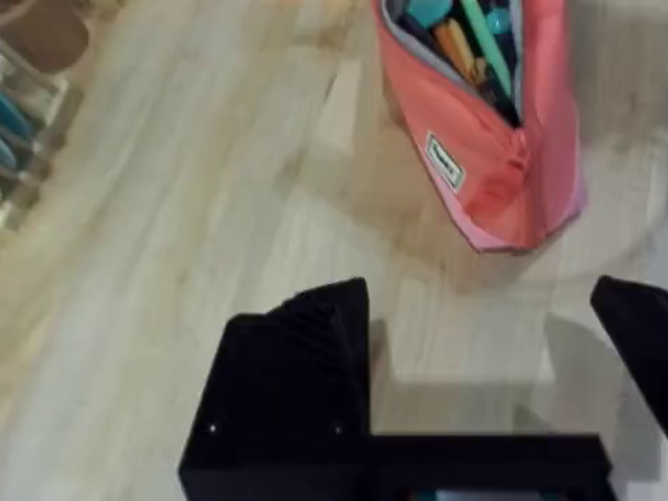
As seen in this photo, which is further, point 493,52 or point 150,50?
point 150,50

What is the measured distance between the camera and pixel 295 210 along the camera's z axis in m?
0.352

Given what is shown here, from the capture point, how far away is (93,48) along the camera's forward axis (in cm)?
44.6

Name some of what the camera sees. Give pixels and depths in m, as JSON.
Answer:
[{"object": "bag", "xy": [503, 167], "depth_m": 0.249}]

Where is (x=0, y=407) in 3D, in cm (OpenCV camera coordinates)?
(-22.0, 10.4, 34.9)

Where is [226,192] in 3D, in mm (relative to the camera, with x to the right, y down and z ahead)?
(-77, -41, 369)

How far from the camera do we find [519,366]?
0.944ft

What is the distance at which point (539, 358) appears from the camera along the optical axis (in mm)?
287

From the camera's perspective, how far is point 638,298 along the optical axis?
0.569 ft

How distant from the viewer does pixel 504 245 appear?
11.57 inches

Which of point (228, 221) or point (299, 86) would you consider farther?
point (299, 86)

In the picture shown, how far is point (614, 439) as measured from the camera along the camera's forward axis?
0.265 m

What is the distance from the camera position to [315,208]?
35.0cm

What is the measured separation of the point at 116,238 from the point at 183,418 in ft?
0.460

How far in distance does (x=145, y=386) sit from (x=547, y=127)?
0.283 metres

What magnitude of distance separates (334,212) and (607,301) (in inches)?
7.83

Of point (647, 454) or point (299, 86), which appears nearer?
point (647, 454)

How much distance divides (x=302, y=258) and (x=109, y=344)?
0.141 meters
